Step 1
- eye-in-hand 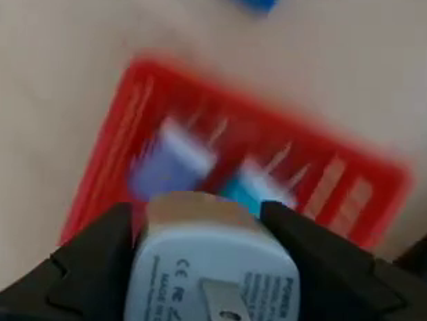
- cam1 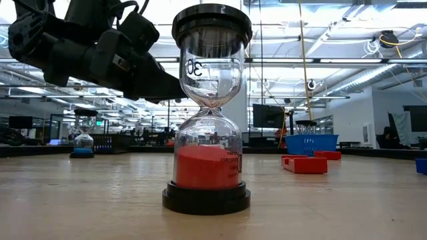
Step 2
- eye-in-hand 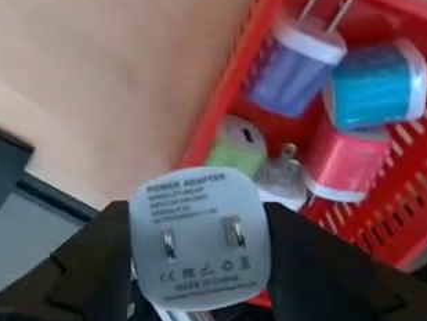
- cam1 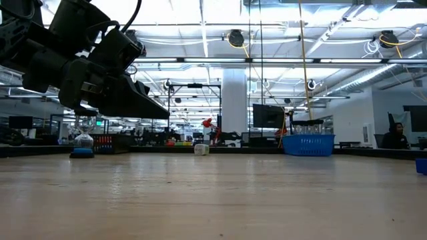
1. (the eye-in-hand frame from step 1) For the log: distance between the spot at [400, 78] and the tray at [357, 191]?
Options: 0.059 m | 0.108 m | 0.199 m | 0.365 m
0.059 m
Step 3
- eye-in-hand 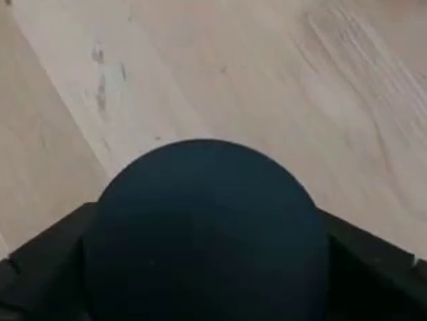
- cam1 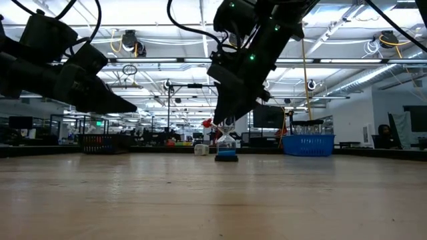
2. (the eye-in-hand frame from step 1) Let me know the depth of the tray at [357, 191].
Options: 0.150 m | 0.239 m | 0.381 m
0.239 m
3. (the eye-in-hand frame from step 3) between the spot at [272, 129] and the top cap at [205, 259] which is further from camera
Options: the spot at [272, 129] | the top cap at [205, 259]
the spot at [272, 129]
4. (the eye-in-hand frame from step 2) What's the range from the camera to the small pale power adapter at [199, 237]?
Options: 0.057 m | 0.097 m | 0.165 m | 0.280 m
0.097 m
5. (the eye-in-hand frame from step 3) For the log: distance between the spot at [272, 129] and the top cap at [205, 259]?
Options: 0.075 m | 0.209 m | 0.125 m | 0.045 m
0.125 m
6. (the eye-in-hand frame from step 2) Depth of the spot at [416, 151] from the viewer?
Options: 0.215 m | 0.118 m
0.215 m
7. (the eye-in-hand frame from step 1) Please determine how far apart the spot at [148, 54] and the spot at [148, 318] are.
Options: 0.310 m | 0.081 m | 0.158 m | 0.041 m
0.158 m
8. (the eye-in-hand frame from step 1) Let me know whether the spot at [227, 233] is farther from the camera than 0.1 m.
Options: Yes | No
No
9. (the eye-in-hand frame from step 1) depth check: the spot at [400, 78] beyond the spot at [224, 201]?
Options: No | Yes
Yes
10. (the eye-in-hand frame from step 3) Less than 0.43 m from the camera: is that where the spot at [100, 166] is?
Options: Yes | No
Yes
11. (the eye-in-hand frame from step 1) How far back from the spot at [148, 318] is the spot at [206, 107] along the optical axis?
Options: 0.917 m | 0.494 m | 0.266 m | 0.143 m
0.143 m
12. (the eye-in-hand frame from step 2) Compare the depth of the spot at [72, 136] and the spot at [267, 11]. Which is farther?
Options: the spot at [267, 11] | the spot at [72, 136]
the spot at [72, 136]
